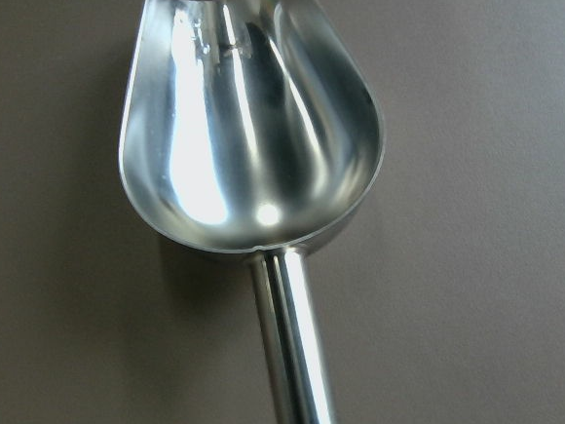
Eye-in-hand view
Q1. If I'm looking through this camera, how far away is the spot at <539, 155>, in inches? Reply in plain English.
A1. Looking through the camera, the spot at <539, 155> is about 8.0 in away.

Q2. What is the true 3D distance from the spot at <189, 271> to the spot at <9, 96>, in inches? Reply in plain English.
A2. Straight-line distance, the spot at <189, 271> to the spot at <9, 96>: 4.9 in.

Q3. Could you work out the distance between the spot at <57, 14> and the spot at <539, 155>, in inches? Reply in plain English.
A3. The distance from the spot at <57, 14> to the spot at <539, 155> is 9.6 in.

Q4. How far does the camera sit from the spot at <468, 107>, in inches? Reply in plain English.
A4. Looking through the camera, the spot at <468, 107> is about 8.3 in away.

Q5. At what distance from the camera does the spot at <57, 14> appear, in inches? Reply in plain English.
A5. Relative to the camera, the spot at <57, 14> sits at a depth of 9.0 in.

